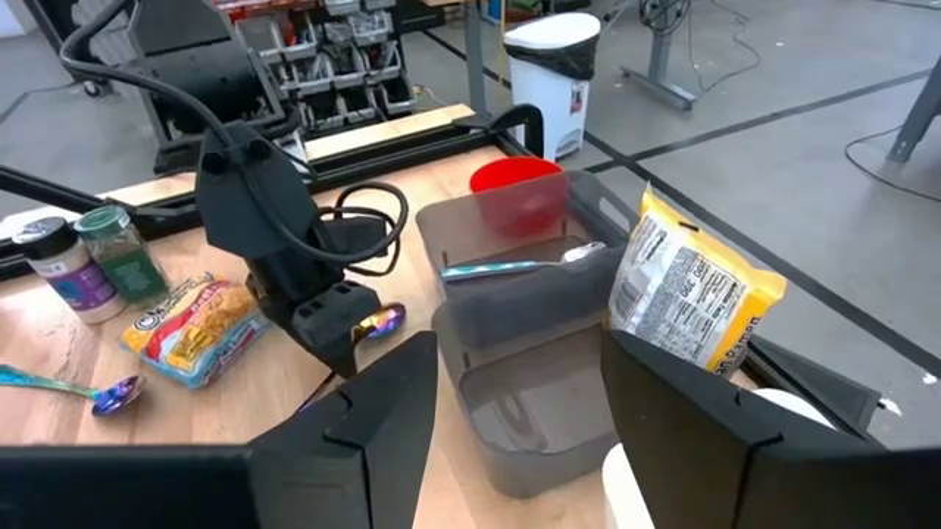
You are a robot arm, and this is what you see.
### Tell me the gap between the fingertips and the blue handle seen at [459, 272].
39.5 cm from the fingertips.

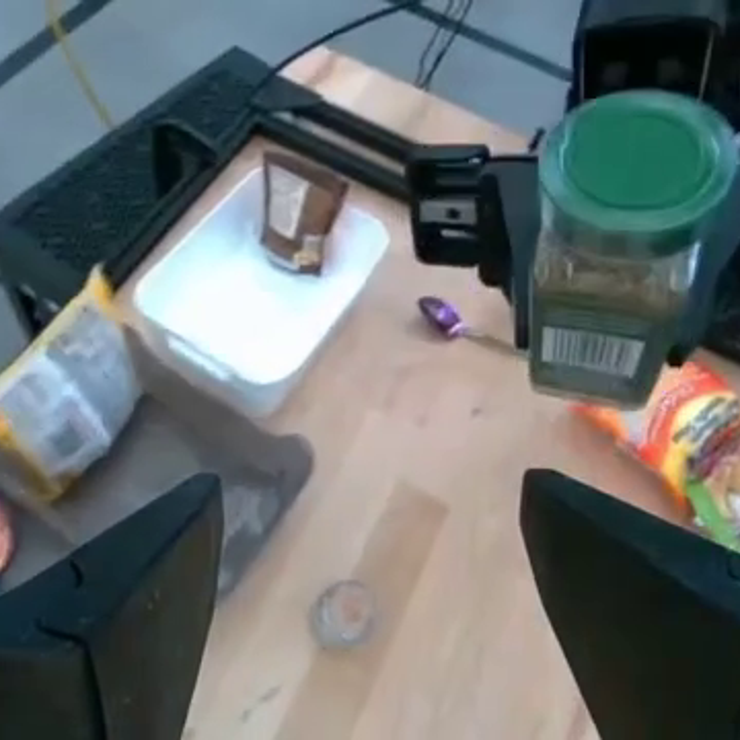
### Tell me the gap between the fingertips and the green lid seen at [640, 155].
11.8 cm from the fingertips.

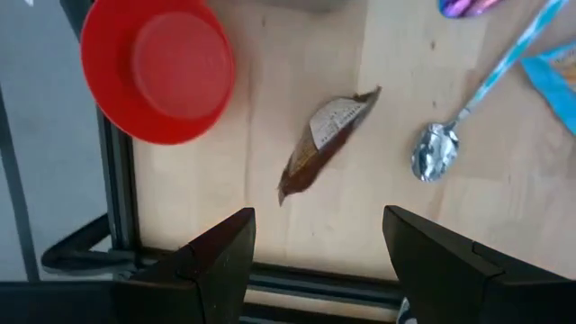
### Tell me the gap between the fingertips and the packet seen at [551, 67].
23.1 cm from the fingertips.

